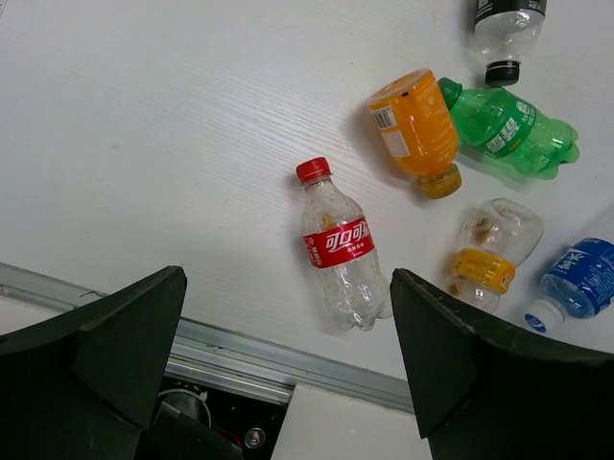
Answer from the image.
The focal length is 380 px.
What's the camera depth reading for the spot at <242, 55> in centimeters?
35.9 cm
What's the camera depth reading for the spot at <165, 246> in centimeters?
34.7 cm
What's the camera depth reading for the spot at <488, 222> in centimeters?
39.4 cm
